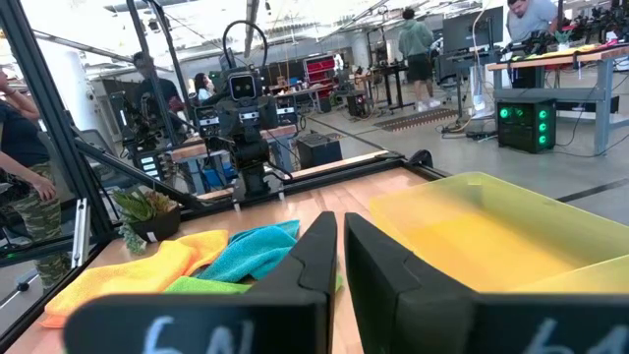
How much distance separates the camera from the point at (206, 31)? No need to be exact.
173 in
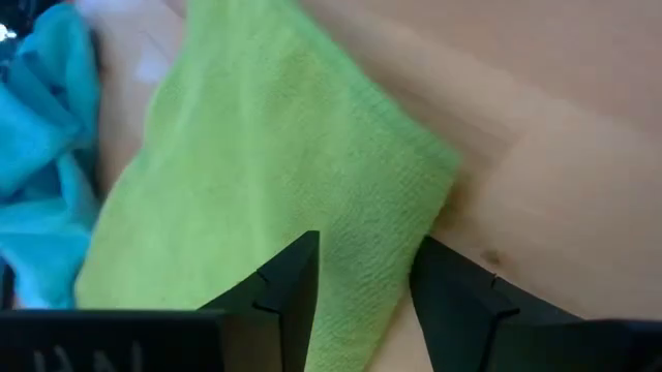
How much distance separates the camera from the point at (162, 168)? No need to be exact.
8 in
